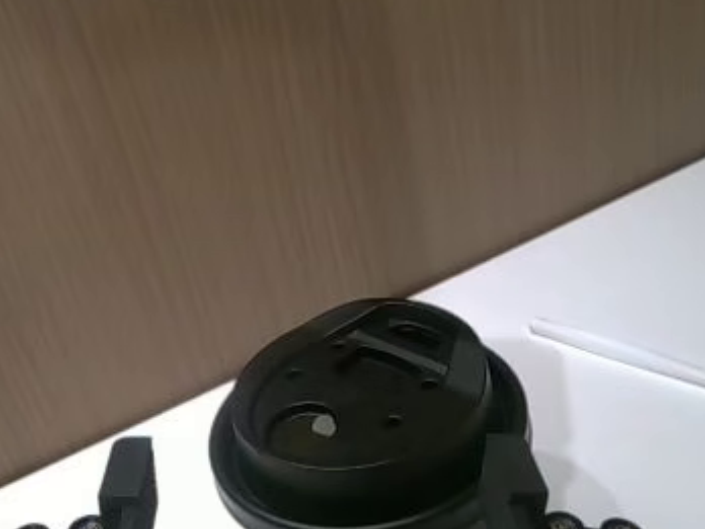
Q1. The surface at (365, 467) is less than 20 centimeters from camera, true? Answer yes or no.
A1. yes

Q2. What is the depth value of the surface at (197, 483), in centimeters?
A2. about 35.9 centimeters

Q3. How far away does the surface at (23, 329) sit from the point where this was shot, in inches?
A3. about 13.9 inches

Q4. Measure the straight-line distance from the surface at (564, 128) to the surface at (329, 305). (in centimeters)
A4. about 17.6 centimeters

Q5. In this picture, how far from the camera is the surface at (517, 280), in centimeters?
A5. about 46.1 centimeters

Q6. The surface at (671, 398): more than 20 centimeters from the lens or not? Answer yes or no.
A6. yes

